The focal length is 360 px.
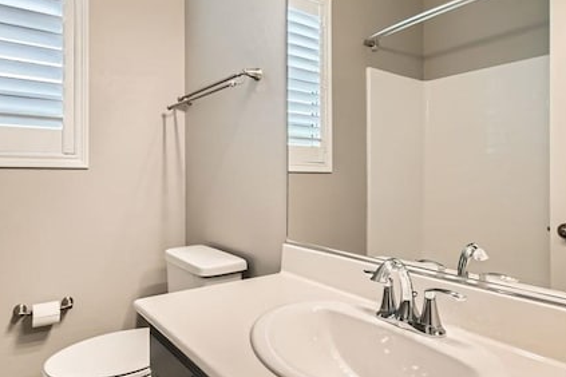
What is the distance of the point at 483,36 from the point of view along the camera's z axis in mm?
857

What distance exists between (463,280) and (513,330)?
0.13 m

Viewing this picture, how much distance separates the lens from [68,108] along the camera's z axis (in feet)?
4.87

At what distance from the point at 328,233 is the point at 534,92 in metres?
0.63

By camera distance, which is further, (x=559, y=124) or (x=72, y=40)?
(x=72, y=40)

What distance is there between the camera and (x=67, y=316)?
60.2 inches

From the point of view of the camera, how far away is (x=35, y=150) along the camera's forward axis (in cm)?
141

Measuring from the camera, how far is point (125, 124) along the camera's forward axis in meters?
1.66

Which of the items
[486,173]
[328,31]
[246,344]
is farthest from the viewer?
[328,31]

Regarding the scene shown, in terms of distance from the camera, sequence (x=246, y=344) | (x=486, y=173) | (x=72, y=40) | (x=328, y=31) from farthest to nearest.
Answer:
(x=72, y=40)
(x=328, y=31)
(x=486, y=173)
(x=246, y=344)

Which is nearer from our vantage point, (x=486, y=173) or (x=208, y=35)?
(x=486, y=173)

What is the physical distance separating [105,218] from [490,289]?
1.49 meters

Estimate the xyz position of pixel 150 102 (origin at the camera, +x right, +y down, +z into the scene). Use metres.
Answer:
(-0.67, -0.44, 1.74)

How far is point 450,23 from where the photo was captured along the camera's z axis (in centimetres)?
90

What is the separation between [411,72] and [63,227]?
1.49 m

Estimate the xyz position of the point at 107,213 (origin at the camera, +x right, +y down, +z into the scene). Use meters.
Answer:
(-0.84, 0.12, 1.63)

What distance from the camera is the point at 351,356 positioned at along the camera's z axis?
0.86 meters

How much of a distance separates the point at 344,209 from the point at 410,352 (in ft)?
1.52

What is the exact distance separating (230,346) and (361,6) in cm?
96

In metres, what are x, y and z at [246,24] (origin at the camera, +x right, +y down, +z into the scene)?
(-0.15, -0.67, 1.43)

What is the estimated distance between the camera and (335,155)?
3.85 feet

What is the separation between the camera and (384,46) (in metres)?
1.02

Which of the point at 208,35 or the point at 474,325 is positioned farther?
the point at 208,35
